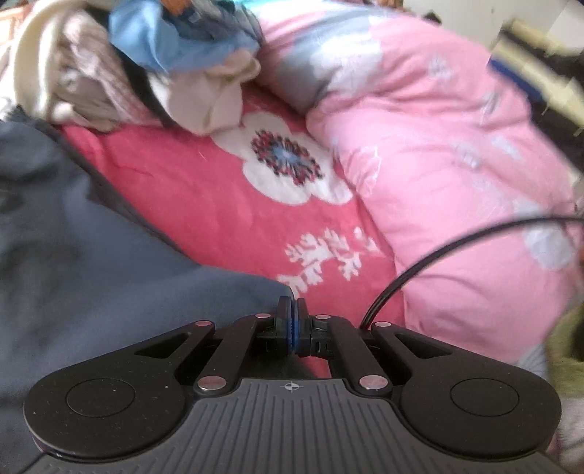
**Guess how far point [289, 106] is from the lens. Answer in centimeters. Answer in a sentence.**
Measured from the camera, point [289, 106] is 53 cm away.

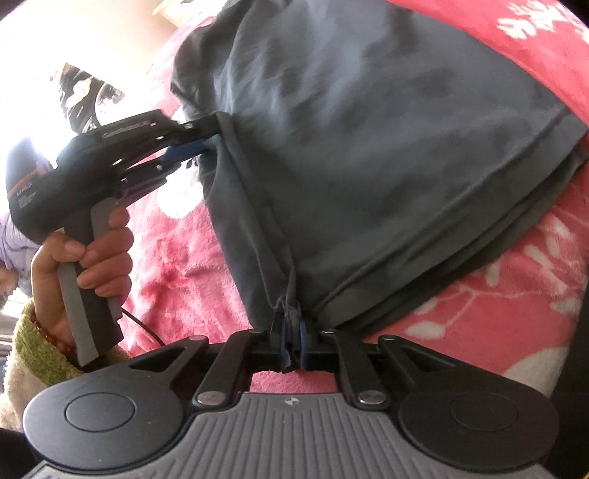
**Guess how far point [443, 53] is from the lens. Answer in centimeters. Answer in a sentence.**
Measured from the camera, point [443, 53] is 12 cm away.

